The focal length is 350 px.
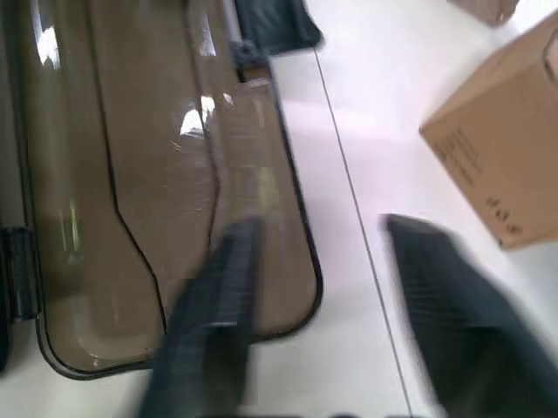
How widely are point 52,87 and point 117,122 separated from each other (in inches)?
1.06

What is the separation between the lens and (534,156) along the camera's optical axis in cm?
22.2

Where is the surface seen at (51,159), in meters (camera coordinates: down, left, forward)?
(-0.018, 0.084, 0.128)

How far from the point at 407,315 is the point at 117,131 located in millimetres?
126

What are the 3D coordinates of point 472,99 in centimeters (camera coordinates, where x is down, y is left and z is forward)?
(-7.3, -13.2, 22.8)

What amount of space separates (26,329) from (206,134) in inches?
3.82

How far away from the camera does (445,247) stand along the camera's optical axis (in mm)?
76

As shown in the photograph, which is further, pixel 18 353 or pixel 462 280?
pixel 18 353

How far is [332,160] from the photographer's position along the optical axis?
21.8 cm

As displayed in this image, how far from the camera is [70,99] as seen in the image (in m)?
0.137

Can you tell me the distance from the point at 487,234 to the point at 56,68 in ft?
1.016

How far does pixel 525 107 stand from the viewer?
21.1 centimetres

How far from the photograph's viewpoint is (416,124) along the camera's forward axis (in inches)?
11.38

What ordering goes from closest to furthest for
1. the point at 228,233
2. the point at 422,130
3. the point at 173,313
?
the point at 173,313 → the point at 228,233 → the point at 422,130

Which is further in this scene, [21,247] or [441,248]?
[21,247]

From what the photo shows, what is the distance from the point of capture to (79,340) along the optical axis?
11.7 cm

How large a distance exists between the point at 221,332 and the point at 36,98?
0.412 ft

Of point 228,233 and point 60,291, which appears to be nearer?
point 228,233

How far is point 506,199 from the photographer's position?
0.246 m

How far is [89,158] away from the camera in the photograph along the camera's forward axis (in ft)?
0.438

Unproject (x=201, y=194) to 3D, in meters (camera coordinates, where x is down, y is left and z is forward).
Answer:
(-0.006, 0.030, 0.143)

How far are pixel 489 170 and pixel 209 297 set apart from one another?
245 millimetres

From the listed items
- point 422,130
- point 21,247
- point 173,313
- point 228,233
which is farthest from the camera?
point 422,130
